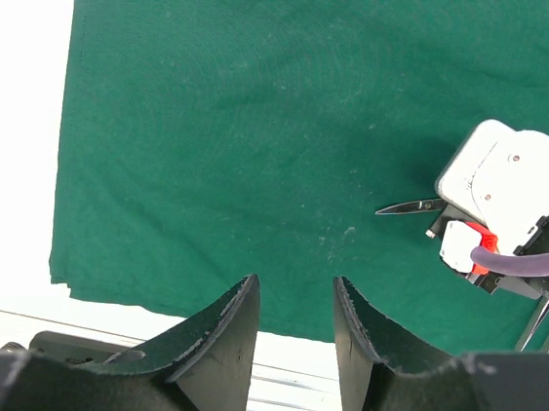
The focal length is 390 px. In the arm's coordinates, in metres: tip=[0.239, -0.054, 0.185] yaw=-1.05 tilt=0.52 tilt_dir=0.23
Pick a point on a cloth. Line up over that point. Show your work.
Cloth: pixel (239, 133)
Going straight down, the gripper lands at: (273, 179)
Offset right in the picture ≈ -0.024 m
Offset up in the picture ≈ 0.036 m
Picture right, in the arm's axes = (cos(yaw), sin(yaw)) = (cos(-1.05), sin(-1.05)) = (0.498, -0.867)
Picture up, in the arm's axes = (-sin(yaw), cos(yaw)) = (0.867, 0.498)
Move = offset right × picture right + offset up × picture up = -0.024 × (0.498, -0.867) + 0.036 × (0.867, 0.498) = (0.019, 0.039) m
Goal = tip + move = (0.239, -0.054) + (0.019, 0.039) = (0.258, -0.015) m
Distance to move = √(0.019² + 0.039²) = 0.043 m
Lined up to begin with (within 0.02 m)? 0.043 ≥ 0.02, so no
